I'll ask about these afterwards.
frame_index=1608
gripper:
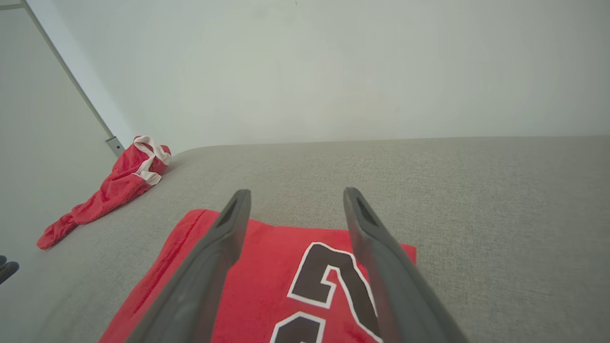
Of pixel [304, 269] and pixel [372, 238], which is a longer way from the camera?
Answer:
pixel [304, 269]
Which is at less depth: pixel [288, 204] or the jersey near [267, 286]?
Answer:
jersey near [267, 286]
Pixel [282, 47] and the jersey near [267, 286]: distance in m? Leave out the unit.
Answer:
0.555
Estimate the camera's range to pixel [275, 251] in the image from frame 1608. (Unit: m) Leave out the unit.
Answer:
0.182
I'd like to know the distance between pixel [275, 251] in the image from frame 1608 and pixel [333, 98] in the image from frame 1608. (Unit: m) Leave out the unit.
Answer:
0.472
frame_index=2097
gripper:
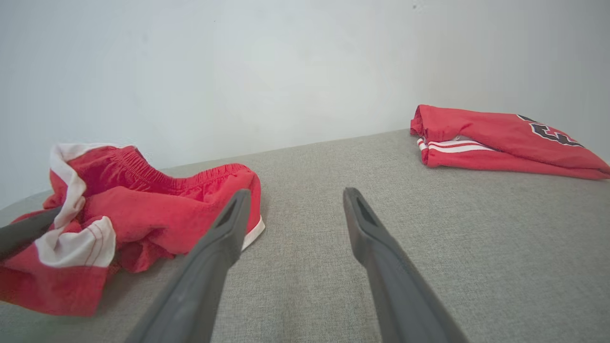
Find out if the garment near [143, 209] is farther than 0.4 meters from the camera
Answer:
no
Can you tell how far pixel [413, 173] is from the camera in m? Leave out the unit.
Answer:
0.288
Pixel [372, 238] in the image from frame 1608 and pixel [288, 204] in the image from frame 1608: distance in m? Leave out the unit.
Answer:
0.214
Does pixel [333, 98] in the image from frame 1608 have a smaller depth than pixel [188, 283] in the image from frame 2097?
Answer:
no
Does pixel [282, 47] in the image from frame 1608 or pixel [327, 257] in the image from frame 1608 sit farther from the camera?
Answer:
pixel [282, 47] in the image from frame 1608
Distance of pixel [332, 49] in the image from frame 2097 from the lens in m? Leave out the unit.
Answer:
0.508
